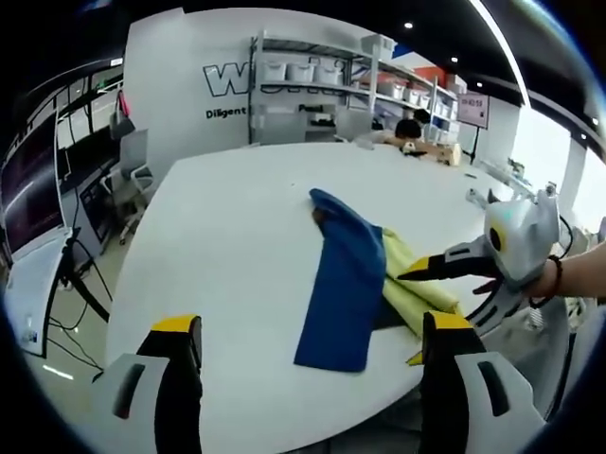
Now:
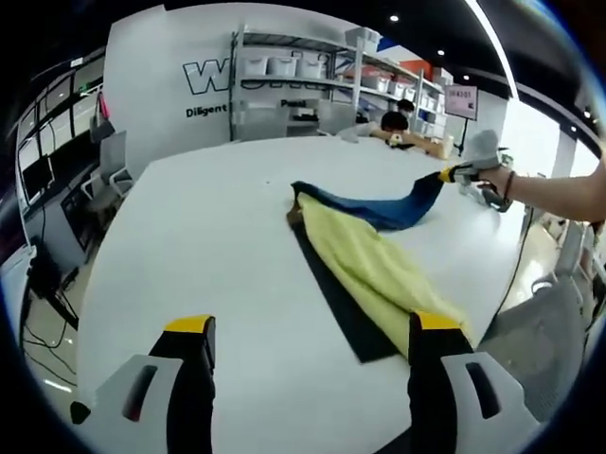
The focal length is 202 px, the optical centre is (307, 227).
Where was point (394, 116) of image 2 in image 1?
[408, 125]
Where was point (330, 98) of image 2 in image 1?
[347, 104]
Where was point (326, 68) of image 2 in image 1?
[342, 74]
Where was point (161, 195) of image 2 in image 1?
[193, 190]
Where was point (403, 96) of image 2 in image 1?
[418, 104]
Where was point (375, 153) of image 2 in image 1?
[390, 161]
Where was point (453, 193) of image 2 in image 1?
[460, 199]
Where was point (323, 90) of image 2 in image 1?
[339, 96]
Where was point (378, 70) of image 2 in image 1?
[393, 77]
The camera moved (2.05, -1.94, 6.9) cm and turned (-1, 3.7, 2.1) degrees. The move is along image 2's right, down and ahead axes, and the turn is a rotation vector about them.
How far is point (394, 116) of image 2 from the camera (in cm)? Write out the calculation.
Match in image 1: (408, 125)
Lens distortion: too large to triangulate
Depth by eye ~ 138.0 cm
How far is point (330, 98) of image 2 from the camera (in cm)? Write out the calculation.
Match in image 1: (347, 104)
Lens distortion: too large to triangulate
Depth by eye ~ 264.9 cm
